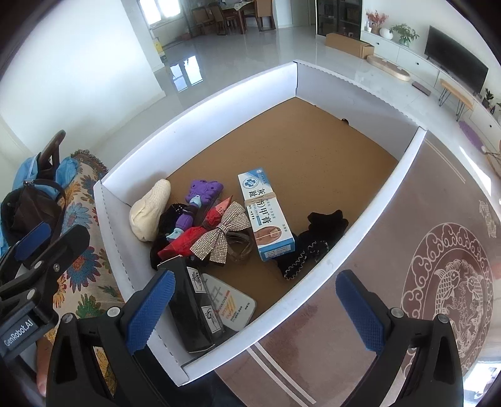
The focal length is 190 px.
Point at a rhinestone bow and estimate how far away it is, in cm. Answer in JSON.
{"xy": [222, 241], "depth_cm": 21.6}
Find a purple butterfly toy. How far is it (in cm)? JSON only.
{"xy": [200, 194], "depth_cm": 27.6}
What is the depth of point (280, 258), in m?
0.22
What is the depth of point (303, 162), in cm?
30.0
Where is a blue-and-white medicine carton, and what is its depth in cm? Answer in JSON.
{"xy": [266, 216], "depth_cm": 22.3}
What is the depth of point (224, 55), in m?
1.87
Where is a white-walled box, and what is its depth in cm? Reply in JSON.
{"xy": [200, 106], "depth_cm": 26.8}
